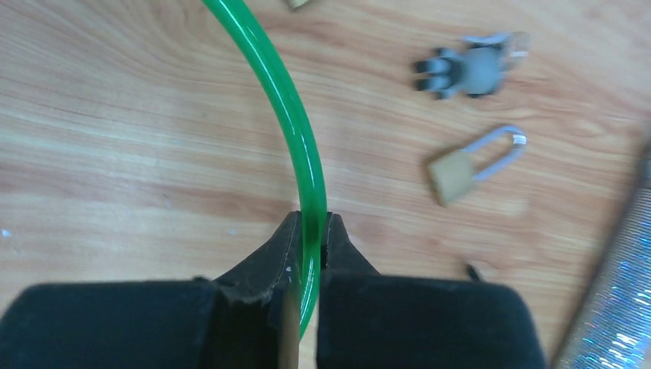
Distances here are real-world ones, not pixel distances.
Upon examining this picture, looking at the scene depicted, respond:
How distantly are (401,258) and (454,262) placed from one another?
0.140 ft

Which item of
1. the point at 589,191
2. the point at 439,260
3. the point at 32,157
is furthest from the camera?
the point at 589,191

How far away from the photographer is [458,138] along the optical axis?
0.210 m

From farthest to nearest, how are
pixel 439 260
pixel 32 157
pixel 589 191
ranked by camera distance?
pixel 589 191 > pixel 439 260 > pixel 32 157

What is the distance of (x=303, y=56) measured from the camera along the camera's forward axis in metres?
0.175

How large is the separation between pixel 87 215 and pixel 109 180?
0.069 feet

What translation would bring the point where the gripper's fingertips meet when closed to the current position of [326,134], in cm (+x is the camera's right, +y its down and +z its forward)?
(0.8, -4.5, 3.7)

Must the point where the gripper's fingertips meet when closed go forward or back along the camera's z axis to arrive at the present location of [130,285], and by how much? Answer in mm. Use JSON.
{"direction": "back", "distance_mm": 115}

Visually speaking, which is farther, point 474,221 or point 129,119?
point 474,221

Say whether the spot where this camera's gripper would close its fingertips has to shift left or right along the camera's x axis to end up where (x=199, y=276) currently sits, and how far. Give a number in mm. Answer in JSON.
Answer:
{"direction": "left", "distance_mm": 61}

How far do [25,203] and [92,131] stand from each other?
0.046 meters

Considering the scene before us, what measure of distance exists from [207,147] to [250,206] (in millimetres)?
39

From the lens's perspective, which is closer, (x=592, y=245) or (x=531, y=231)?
(x=531, y=231)

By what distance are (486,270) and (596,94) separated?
0.486 feet

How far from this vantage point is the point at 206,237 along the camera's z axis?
18.1 cm

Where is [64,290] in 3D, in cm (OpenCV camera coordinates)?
(-2.7, 1.1, 3.4)

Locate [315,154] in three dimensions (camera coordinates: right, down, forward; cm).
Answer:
(-0.2, -1.1, 12.8)

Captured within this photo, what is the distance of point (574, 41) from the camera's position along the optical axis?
0.219 meters

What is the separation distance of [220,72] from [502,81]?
0.173 meters

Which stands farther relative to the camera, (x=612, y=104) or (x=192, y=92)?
(x=612, y=104)

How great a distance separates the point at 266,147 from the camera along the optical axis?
17.9 centimetres

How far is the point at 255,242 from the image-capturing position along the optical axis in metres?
0.189

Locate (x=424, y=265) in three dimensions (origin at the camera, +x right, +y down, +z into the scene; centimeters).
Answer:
(7.0, 5.6, 22.3)

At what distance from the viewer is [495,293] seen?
3.5 centimetres

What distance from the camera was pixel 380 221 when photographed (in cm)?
20.7

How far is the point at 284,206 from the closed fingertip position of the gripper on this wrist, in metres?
0.043

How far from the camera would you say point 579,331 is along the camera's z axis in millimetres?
258
